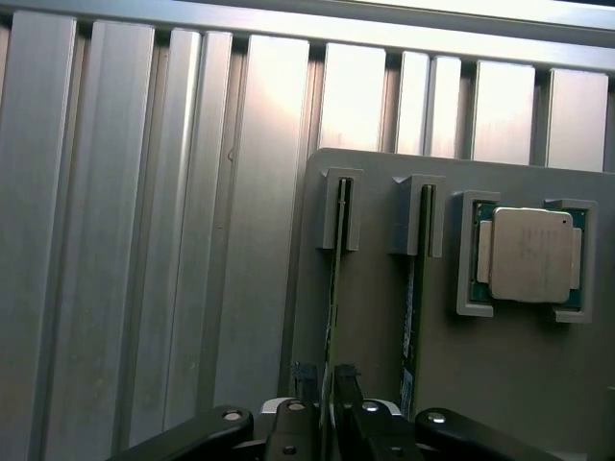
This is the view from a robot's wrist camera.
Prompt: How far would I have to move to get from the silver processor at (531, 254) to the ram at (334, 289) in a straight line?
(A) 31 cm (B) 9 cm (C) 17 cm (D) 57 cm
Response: (B) 9 cm

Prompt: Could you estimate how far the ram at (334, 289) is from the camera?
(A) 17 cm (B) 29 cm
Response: (A) 17 cm

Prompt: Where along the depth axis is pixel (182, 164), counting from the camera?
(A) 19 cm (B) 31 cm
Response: (A) 19 cm

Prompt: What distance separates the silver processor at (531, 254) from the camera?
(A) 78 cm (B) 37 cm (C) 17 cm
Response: (C) 17 cm

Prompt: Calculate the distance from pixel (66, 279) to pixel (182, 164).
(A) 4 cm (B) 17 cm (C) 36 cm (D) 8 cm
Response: (D) 8 cm

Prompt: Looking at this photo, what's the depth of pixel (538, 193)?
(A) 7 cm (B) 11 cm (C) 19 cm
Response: (C) 19 cm

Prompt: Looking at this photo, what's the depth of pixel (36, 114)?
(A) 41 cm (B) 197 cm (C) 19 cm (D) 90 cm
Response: (C) 19 cm

